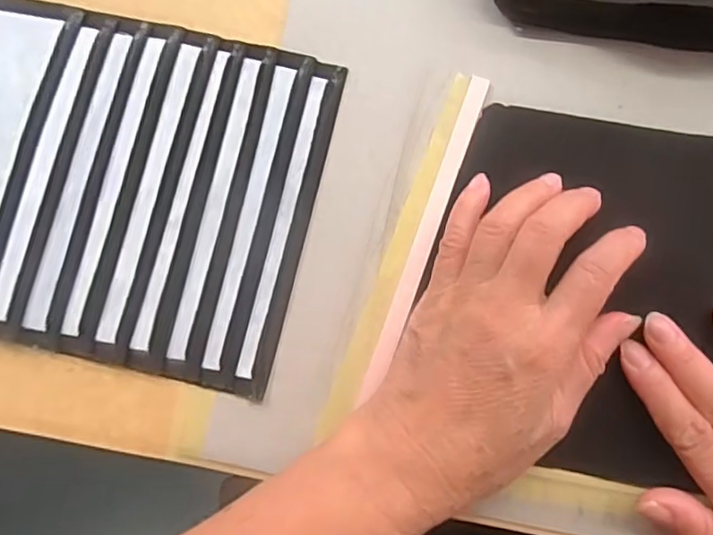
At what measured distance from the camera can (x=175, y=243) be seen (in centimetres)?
33.9

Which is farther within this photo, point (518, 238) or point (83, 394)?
point (83, 394)

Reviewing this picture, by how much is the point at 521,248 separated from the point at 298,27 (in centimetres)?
17.3

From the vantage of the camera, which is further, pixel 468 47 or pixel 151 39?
pixel 151 39

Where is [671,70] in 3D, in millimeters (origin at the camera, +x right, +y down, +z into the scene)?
(166, -103, 285)

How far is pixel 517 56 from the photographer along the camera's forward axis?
11.86 inches

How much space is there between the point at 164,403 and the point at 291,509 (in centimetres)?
10.4

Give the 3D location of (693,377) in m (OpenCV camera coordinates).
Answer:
(0.157, 0.052, 0.266)

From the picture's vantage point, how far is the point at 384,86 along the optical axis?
31.9 cm

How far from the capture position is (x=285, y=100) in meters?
0.329

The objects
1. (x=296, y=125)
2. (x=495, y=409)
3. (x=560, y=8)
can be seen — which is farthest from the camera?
(x=296, y=125)

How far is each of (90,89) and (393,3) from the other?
0.538ft

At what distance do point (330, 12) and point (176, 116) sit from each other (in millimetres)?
97

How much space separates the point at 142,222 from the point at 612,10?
26.2cm

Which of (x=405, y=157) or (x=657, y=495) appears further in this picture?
(x=405, y=157)

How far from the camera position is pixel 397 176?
0.318 metres

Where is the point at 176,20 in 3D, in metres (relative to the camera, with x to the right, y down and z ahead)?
(-0.093, -0.135, 0.341)

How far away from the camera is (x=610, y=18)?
0.276m

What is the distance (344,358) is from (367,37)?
0.552ft

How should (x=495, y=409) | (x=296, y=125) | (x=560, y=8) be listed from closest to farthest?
1. (x=495, y=409)
2. (x=560, y=8)
3. (x=296, y=125)

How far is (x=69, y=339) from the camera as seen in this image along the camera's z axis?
347 mm

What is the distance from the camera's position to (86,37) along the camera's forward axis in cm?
35.1

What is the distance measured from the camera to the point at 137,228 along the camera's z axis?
0.341 meters
